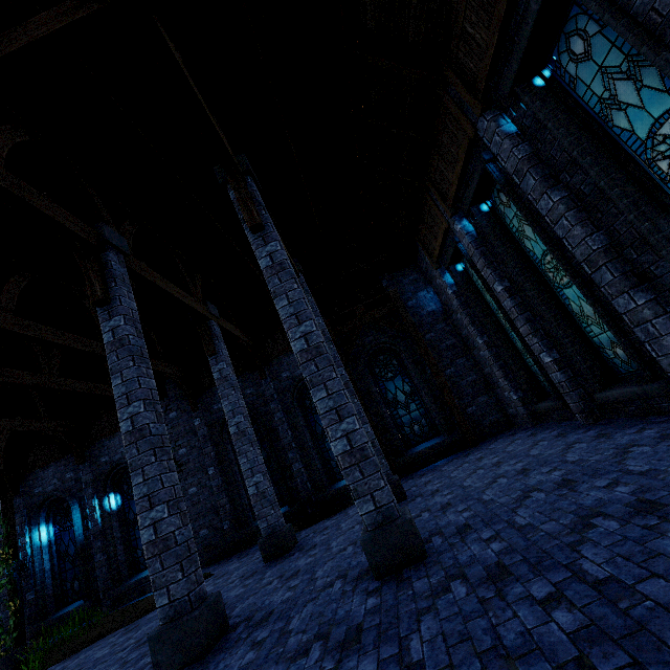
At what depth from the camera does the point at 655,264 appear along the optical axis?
4.47 meters

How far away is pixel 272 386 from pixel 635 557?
11551 millimetres

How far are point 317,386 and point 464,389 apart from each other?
861cm

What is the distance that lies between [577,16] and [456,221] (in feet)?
15.0

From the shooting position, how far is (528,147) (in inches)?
220

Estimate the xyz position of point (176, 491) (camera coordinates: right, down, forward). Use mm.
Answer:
(-2463, 2431, 5203)

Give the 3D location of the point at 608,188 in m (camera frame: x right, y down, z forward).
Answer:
(3.68, -1.96, 4.50)

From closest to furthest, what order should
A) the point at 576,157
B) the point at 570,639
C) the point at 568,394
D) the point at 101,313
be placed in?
the point at 570,639, the point at 576,157, the point at 101,313, the point at 568,394

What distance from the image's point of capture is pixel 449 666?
2273mm

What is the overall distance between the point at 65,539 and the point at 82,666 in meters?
8.95

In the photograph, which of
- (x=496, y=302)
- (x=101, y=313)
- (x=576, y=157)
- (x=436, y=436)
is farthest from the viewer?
(x=436, y=436)

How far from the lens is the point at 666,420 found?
5.16 m

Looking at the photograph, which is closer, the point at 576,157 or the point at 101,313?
the point at 576,157

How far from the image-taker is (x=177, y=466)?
42.1 feet

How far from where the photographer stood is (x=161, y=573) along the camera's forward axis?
461 centimetres

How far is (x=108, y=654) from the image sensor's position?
20.9 feet

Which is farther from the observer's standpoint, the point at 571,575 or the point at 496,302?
the point at 496,302

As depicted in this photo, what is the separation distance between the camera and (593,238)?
4992 millimetres

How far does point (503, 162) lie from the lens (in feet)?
19.7

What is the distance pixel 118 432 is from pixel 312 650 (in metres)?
13.4

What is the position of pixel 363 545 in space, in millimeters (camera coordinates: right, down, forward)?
(365, 2676, 4250)

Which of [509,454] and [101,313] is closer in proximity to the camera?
[101,313]

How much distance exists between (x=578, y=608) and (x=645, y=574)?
53 centimetres
